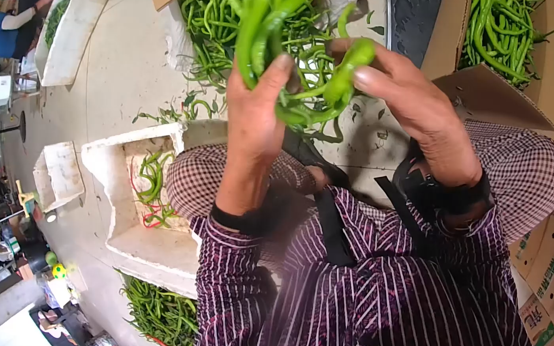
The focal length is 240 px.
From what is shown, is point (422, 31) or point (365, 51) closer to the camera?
point (365, 51)

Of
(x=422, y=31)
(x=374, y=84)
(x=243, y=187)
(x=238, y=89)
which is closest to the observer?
(x=374, y=84)

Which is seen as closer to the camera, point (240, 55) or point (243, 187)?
point (240, 55)

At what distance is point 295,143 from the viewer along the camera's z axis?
2.066 ft

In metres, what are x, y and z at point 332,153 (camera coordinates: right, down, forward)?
(0.160, -0.056, 0.693)

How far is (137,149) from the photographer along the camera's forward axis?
0.892m

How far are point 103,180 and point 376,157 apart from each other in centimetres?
103.4

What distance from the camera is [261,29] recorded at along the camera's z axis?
192mm

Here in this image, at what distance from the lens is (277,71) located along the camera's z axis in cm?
21.6

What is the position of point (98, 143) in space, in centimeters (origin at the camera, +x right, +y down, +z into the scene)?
(-63.1, -10.7, 68.1)

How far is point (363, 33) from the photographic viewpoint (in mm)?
581

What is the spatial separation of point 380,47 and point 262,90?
0.125 m

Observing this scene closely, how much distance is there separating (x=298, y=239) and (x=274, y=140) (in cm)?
20.5

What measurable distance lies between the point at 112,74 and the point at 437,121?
1286mm

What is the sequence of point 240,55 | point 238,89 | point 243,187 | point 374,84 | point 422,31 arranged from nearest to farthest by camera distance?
point 374,84, point 240,55, point 238,89, point 243,187, point 422,31

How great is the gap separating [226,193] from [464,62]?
426mm

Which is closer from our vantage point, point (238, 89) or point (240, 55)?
point (240, 55)

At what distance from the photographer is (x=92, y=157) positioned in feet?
2.586

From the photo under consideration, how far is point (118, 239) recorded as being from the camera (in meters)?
0.828

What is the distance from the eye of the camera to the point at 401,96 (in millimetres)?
172

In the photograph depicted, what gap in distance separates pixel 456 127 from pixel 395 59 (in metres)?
0.087

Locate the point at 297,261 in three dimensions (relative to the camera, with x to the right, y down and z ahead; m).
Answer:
(0.033, 0.148, 0.384)

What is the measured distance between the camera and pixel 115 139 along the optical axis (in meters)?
0.626
